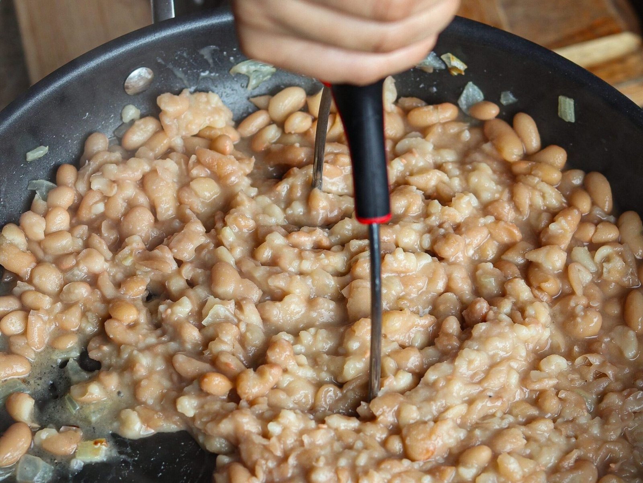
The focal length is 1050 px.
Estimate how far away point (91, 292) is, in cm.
33.7
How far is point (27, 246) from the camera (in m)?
0.35
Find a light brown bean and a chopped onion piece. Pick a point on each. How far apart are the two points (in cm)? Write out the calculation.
Light brown bean: pixel (432, 114), depth ≈ 37.4 cm
Chopped onion piece: pixel (254, 72), depth ≈ 39.2 cm
Difference in the image plane ≈ 6.7 cm
Depth difference = 39.2 - 37.4 = 1.8 cm
Distance = √(difference in the image plane² + depth difference²) = √(6.7² + 1.8²) = 6.9 cm
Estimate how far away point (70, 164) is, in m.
0.37
